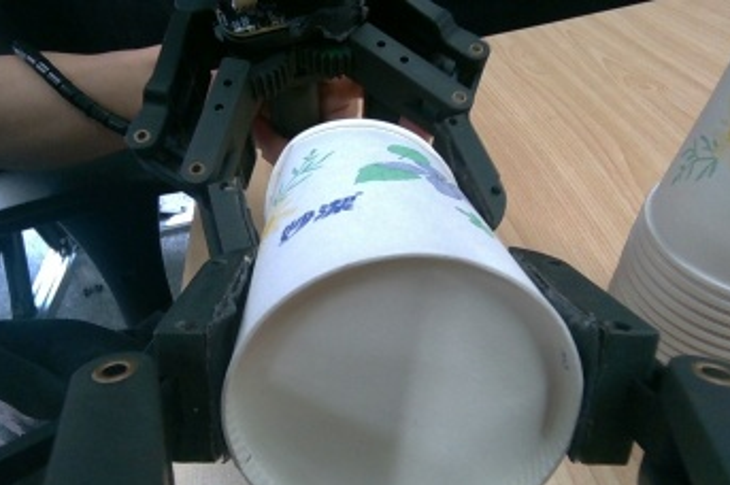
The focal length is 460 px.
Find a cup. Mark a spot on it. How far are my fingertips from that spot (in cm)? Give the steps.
Where the fingertips would meet: at (376, 281), depth ≈ 11.2 cm
Cup: at (401, 398), depth ≈ 7.3 cm
Forward = object depth - fingertip depth = 7.3 - 11.2 = -3.9 cm
Right of the fingertips ≈ 0.1 cm
Down from the fingertips ≈ 1.6 cm
Straight-line distance = √(forward² + right² + down²) = √((-3.9)² + 0.1² + 1.6²) = 4.2 cm
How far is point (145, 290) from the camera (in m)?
0.511
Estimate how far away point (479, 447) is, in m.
0.076
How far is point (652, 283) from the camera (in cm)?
16.2
